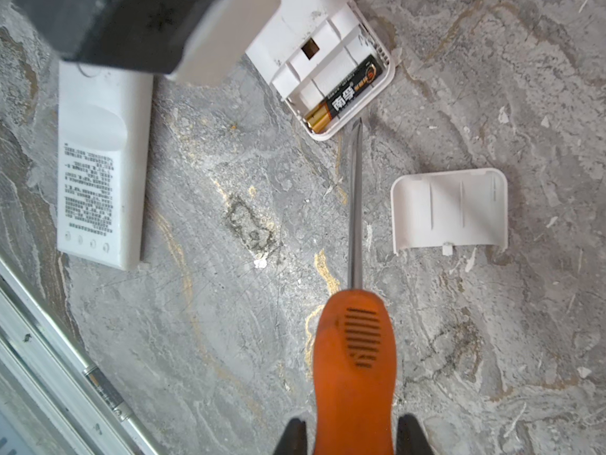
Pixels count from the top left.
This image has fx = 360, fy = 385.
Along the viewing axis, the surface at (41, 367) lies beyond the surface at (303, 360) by 0.065m.
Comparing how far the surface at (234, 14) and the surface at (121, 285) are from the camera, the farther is the surface at (121, 285).
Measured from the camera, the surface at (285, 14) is 0.169m away.
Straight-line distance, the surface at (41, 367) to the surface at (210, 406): 0.133m.
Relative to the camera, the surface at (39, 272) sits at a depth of 0.263m.
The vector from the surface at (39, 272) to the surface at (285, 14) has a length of 0.228m.
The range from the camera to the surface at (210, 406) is 0.240m.
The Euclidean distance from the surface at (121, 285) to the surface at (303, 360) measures 0.127m.
